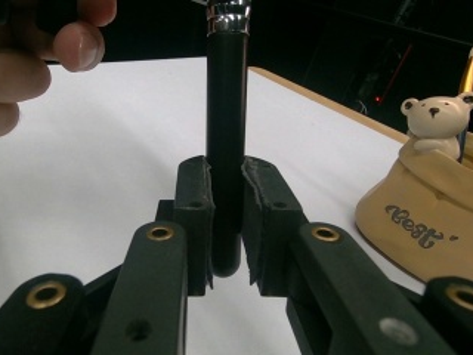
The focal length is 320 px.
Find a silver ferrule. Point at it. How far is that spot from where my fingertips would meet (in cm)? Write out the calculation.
Where the fingertips would meet: at (224, 196), depth ≈ 11.2 cm
Silver ferrule: at (228, 17), depth ≈ 7.9 cm
Ahead = object depth − fingertip depth = 7.9 − 11.2 = -3.3 cm
Right of the fingertips ≈ -0.2 cm
Down from the fingertips ≈ -4.6 cm
Total distance = √(ahead² + right² + down²) = √((-3.3)² + (-0.2)² + (-4.6)²) = 5.7 cm
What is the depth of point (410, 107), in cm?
19.5
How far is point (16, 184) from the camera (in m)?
0.217
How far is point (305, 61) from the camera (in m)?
1.347
